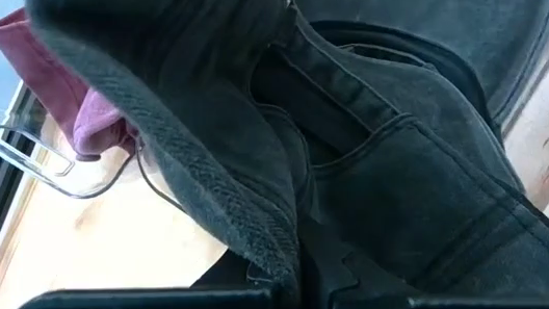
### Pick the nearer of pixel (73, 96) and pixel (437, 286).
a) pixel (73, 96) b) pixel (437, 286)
b

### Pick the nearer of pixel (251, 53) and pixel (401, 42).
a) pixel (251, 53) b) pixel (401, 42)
a

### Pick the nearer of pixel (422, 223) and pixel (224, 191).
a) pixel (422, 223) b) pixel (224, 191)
b

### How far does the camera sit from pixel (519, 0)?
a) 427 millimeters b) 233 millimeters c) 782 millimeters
b

